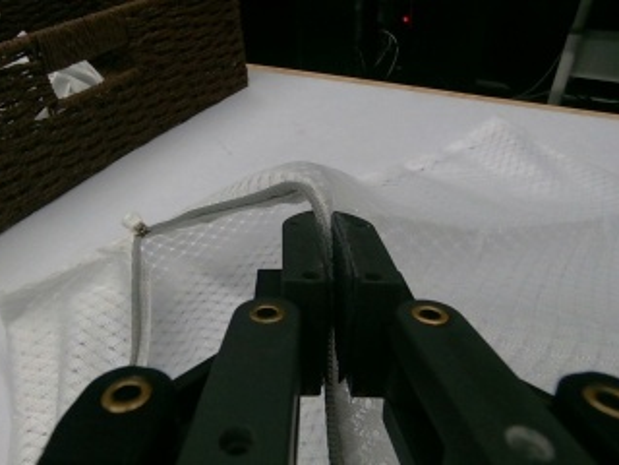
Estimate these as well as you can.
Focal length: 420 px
Could you tell me how far apart point (542, 78) and point (465, 88) really are? 270 millimetres.
Point to the basket, then give the depth in millimetres. Answer "skip" if you can't see it. (24, 126), 304 millimetres
